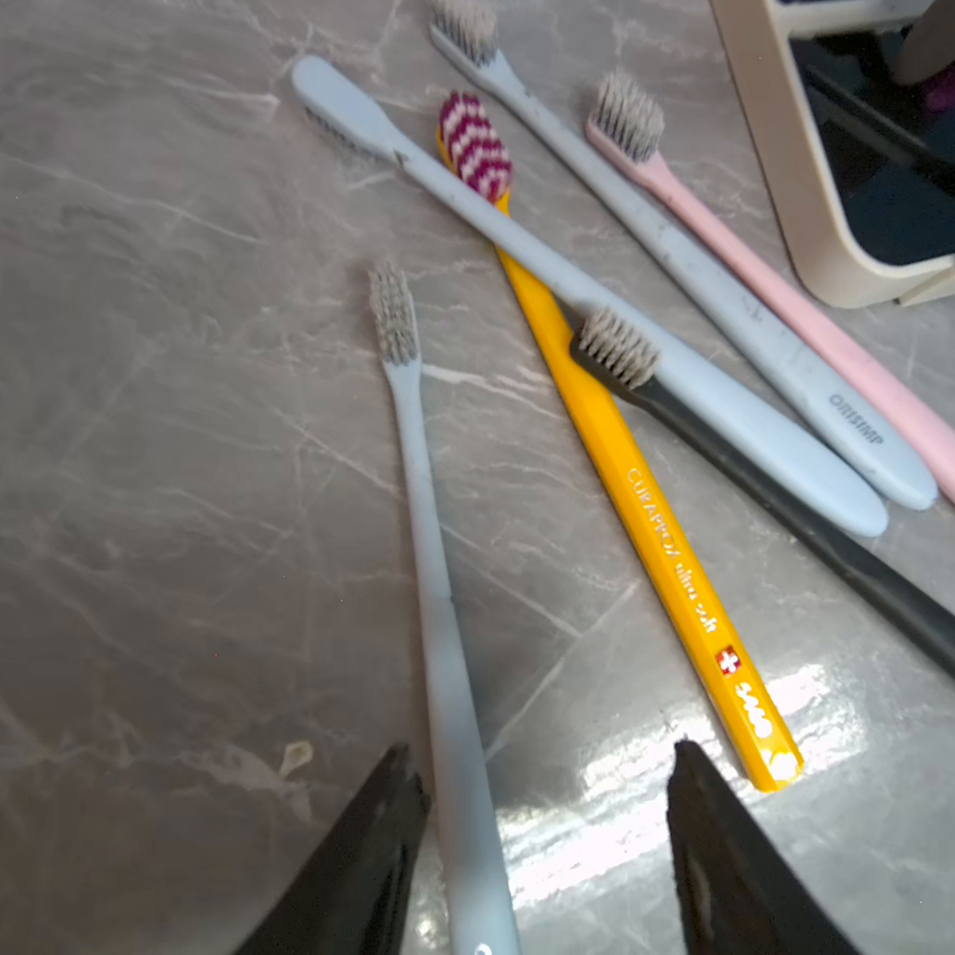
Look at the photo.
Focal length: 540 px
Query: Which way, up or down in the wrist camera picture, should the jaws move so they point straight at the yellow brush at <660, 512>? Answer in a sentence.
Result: In my own camera frame, to point at the yellow brush at <660, 512> I have to go up.
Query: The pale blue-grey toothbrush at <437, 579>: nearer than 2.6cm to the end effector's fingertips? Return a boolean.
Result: False
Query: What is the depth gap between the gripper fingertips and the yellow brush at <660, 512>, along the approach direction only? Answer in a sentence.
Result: Along the tool axis, the yellow brush at <660, 512> sits beyond the tool tip by 5.3cm.
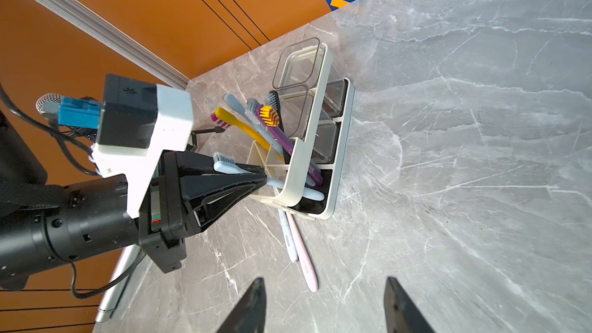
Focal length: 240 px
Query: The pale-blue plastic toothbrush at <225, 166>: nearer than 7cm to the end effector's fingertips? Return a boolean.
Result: False
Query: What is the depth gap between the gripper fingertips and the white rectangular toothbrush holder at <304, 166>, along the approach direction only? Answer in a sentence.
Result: Along the tool axis, the white rectangular toothbrush holder at <304, 166> sits beyond the tool tip by 19.3cm.
